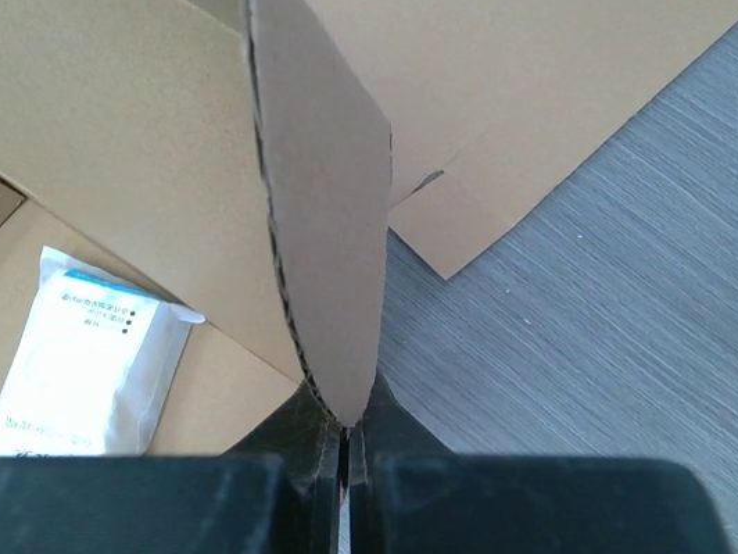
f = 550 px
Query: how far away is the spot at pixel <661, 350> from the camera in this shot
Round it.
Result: That's 32 cm.
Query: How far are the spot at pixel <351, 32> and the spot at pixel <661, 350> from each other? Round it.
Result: Close to 28 cm.
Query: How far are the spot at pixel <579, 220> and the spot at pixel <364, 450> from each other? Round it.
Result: Approximately 30 cm.
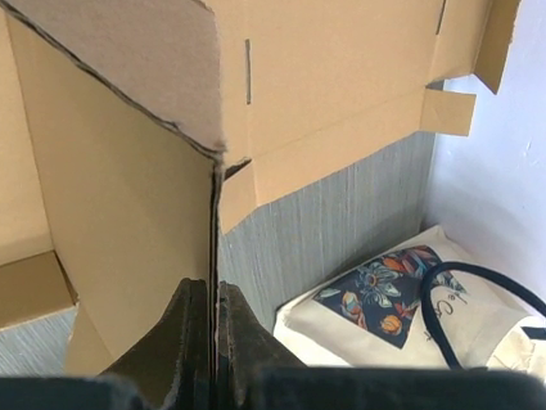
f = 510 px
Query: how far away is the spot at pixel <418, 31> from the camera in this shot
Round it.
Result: That's 57 cm.
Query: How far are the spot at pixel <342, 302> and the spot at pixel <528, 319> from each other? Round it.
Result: Close to 22 cm.
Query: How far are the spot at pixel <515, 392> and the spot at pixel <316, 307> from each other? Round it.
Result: Approximately 67 cm.
